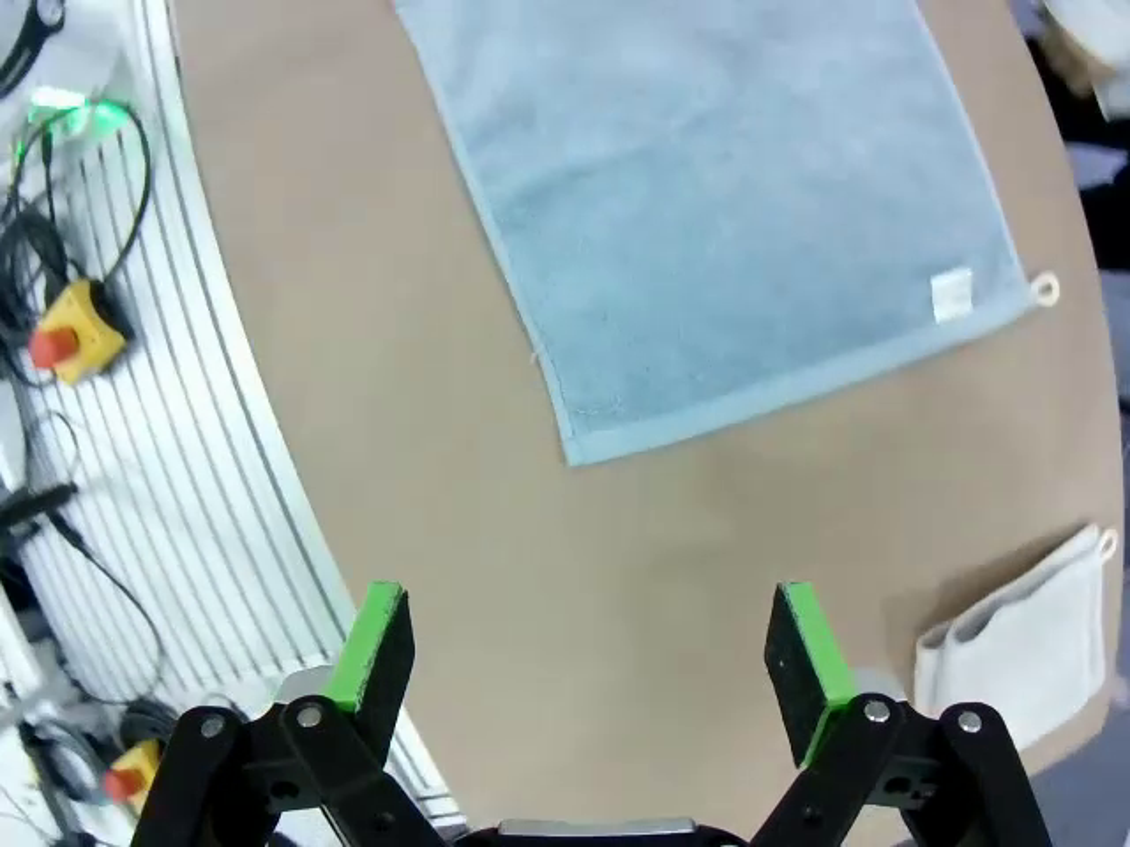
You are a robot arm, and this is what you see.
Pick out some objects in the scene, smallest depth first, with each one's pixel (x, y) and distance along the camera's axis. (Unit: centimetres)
- light blue towel: [700, 216]; 35.9 cm
- white folded cloth: [1032, 650]; 38.7 cm

